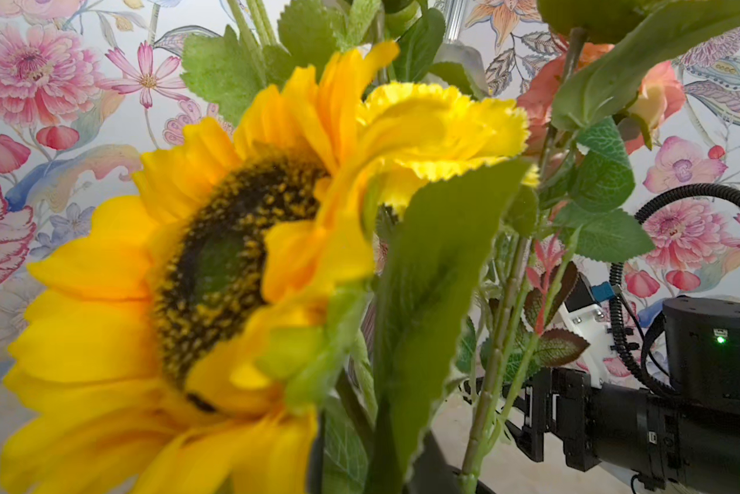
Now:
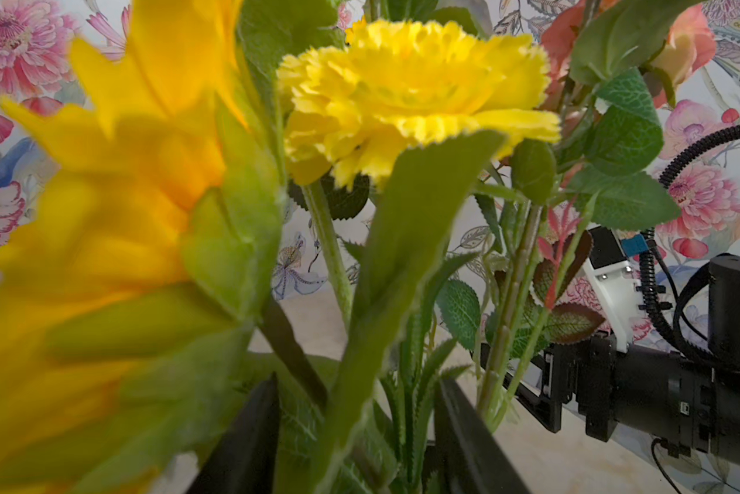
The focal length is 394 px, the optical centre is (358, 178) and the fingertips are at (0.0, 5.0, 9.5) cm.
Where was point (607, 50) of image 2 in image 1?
[584, 102]
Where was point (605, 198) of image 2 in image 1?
[587, 232]
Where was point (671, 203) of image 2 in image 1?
[646, 238]
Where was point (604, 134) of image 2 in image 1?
[585, 174]
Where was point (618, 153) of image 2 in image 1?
[597, 192]
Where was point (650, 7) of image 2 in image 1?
[620, 66]
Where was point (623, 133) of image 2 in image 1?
[601, 174]
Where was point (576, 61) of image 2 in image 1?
[557, 111]
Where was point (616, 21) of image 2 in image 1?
[590, 78]
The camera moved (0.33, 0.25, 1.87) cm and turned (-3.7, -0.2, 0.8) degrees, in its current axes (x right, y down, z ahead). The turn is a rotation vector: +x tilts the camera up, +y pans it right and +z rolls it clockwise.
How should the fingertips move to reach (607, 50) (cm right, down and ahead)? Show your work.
In image 1: (584, 102)
Lens distortion: small, but non-square pixels can throw off triangulation
Estimated depth ≈ 15.3 cm
Right of the camera ≈ 9.7 cm
Down from the camera ≈ -4.7 cm
From the fingertips = (right, down, depth) − fingertips = (9.7, -4.7, 15.3) − (0.0, 5.0, 9.5) = (9.7, -9.7, 5.8) cm
Between the fingers? no
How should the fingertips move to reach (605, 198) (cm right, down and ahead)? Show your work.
In image 1: (587, 232)
Lens distortion: small
Corrected for the turn = (587, 232) rotated by (3.7, 0.2, -0.8) degrees = (588, 203)
Disparity in x = 588 − 605 = -17 px
Pixels from centre = 588 − 358 = 230 px
Depth = (focal length × move right − pixels from centre × move ahead) / disparity = (394 × 0.33 − 230 × 1.87) / (-17) = (130.02 − 430.1) / (-17) = -300.08 / (-17) = 17.7 cm
Right of the camera = (x − centre x) × depth / focal length = (605 − 358) × 17.7 / 394 = 11.1 cm
Down from the camera = (y − centre y) × depth / focal length = (198 − 178) × 17.7 / 394 = 0.9 cm
From the fingertips = (right, down, depth) − fingertips = (11.1, 0.9, 17.7) − (0.0, 5.0, 9.5) = (11.1, -4.1, 8.2) cm
Between the fingers? no
